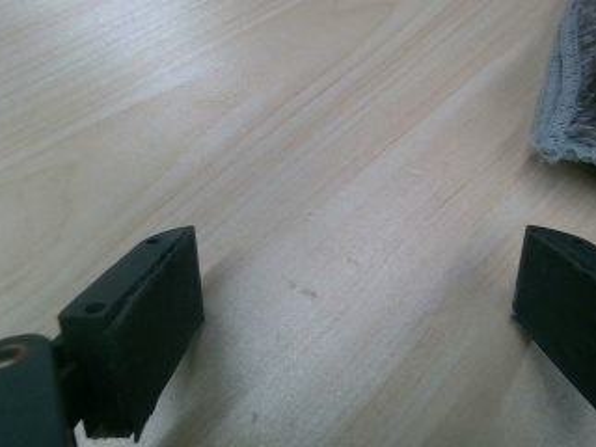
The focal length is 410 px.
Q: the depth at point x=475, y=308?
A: 102 mm or so.
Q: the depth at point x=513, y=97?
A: 137 mm or so.
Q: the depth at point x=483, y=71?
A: 143 mm or so.
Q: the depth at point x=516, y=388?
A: 92 mm or so.
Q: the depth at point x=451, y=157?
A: 126 mm or so.
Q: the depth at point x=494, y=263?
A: 108 mm or so.
